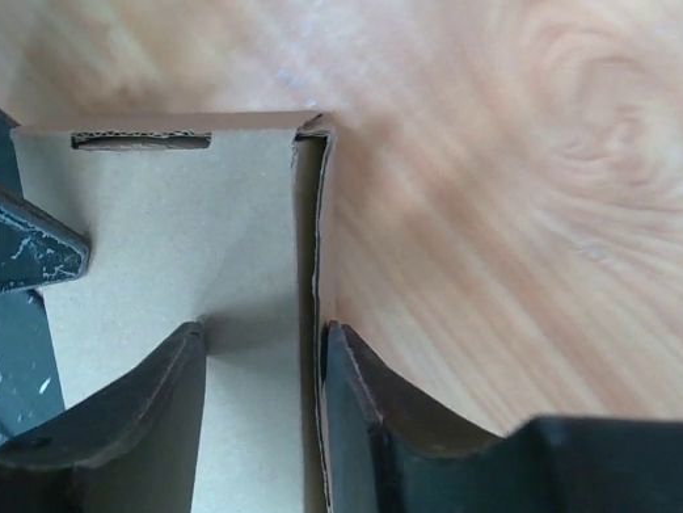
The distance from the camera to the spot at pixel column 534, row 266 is 151 mm.
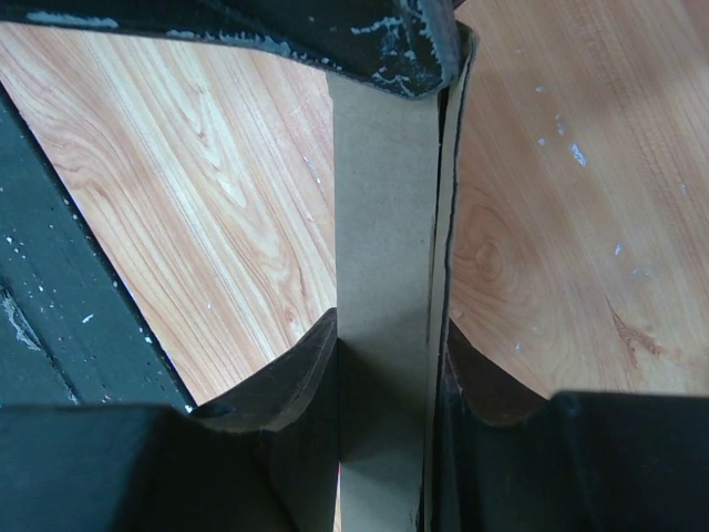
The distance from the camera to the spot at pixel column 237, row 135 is 203 mm.
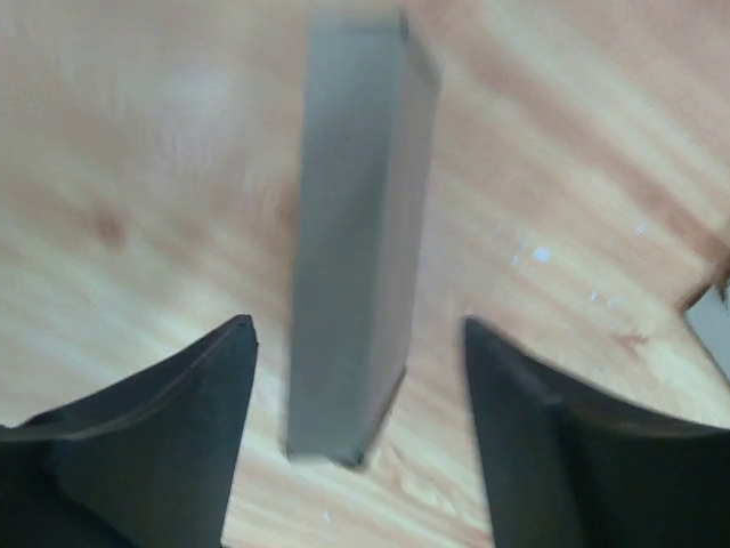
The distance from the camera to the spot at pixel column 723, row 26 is 227 mm.
